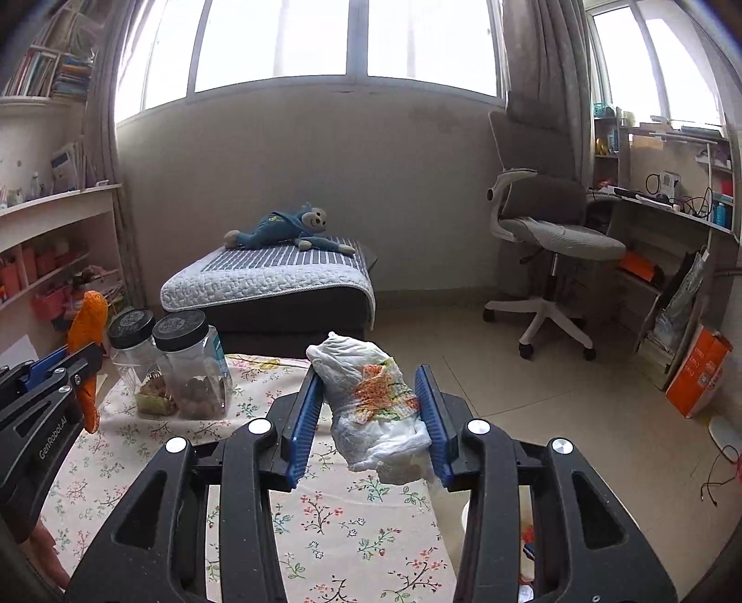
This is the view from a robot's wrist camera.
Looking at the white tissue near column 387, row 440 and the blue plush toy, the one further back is the blue plush toy.
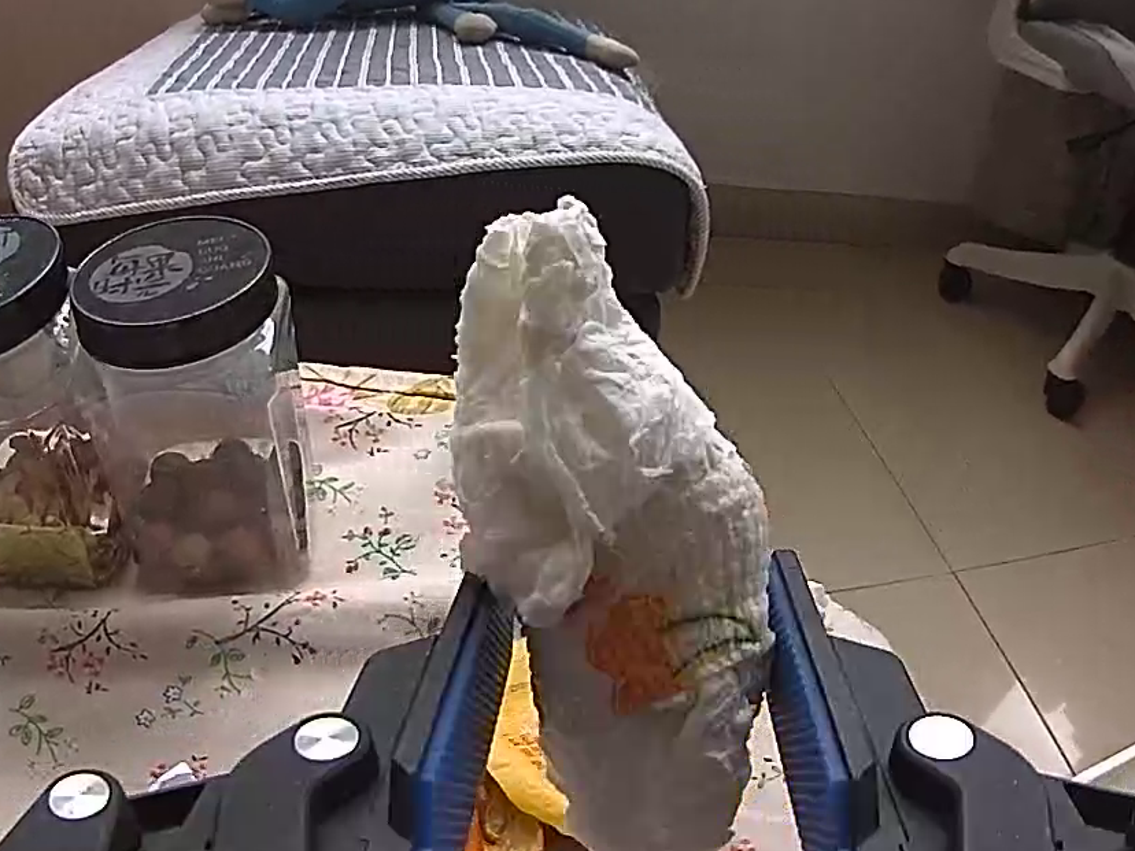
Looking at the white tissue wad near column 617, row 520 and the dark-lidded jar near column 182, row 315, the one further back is the dark-lidded jar.
